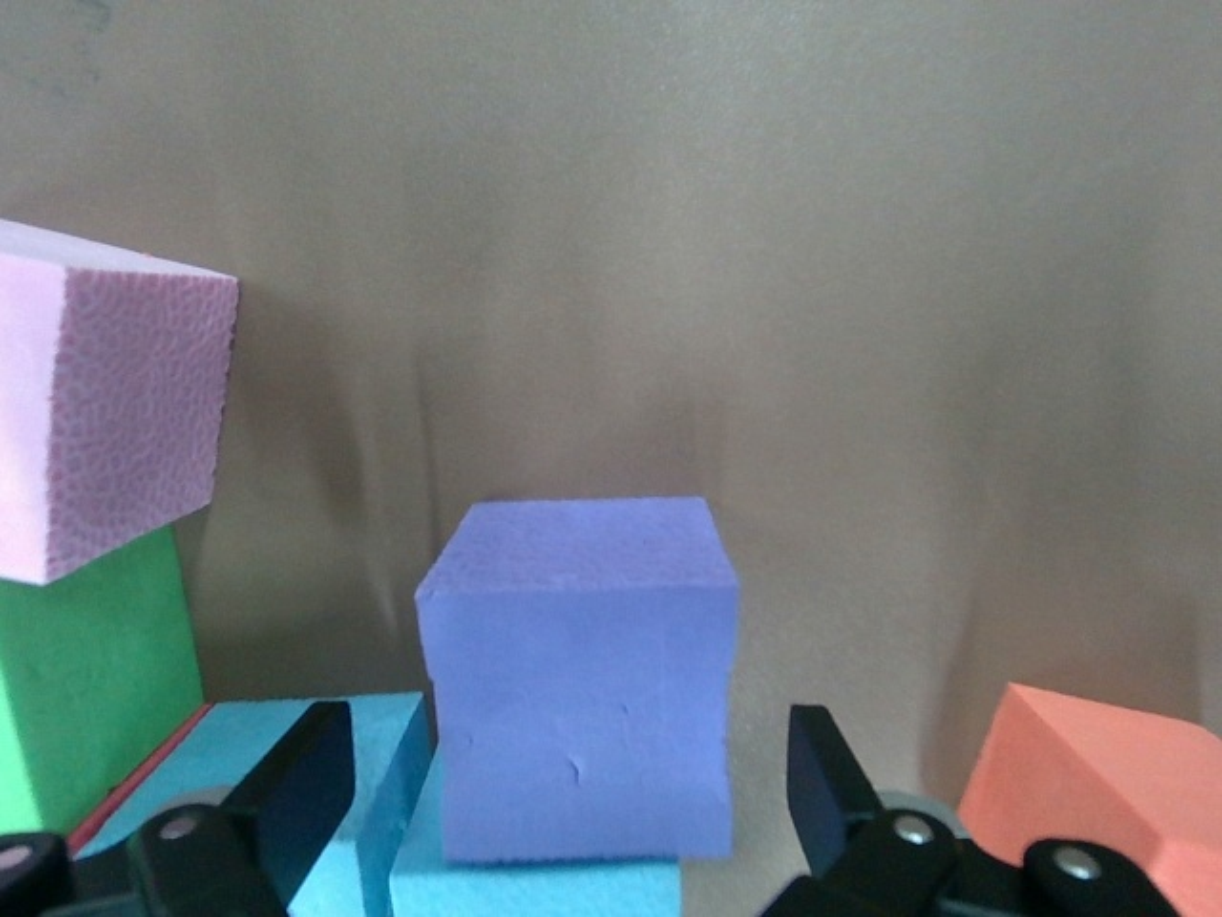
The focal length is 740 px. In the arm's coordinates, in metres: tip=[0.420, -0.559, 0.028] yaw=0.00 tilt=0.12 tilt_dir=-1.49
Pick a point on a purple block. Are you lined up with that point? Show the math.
Purple block: at (577, 677)
Where the gripper would land: (570, 746)
Error right in the picture ≈ 0.003 m
Error up in the picture ≈ 0.029 m
Picture right, in the arm's axes = (cos(yaw), sin(yaw)) = (cos(0.00), sin(0.00)) = (1.000, 0.000)
Picture up, in the arm's axes = (-sin(yaw), cos(yaw)) = (0.000, 1.000)
Move = error right · picture right + error up · picture up = 0.003 · (1.000, 0.000) + 0.029 · (0.000, 1.000) = (0.003, 0.029) m
Goal = tip + move = (0.420, -0.559) + (0.003, 0.029) = (0.423, -0.530) m
Length of the move = √(0.003² + 0.029²) = 0.029 m
Lined up (within 0.02 m)? 0.029 ≥ 0.02, so no
